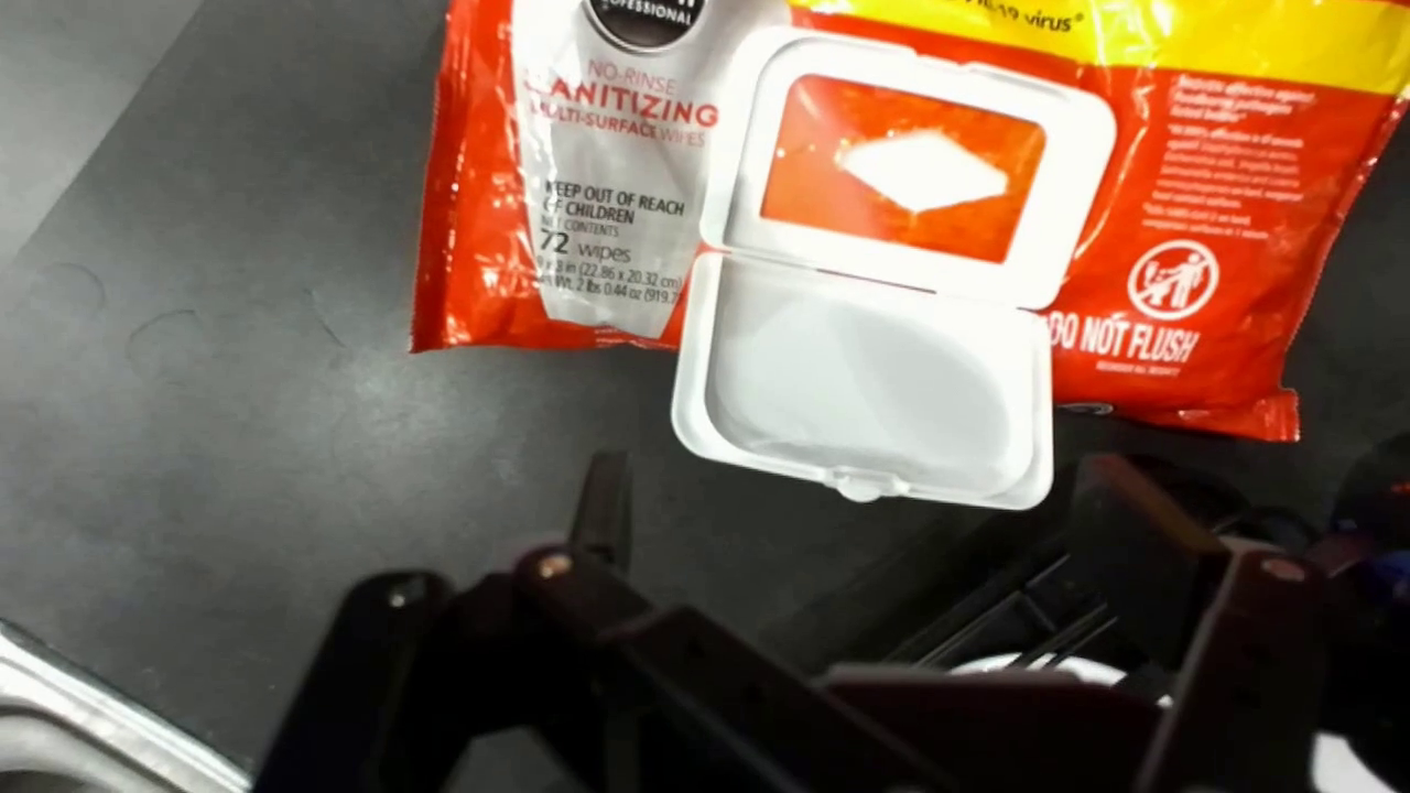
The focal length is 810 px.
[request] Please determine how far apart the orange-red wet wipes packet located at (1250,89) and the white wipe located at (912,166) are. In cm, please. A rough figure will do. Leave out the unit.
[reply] 9
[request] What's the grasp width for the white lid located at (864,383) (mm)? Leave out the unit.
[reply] 104
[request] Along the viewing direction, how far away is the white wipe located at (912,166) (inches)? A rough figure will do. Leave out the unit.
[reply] 9
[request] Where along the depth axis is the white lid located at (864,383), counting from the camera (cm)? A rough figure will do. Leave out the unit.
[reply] 23
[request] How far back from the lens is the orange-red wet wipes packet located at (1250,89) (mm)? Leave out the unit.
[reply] 219
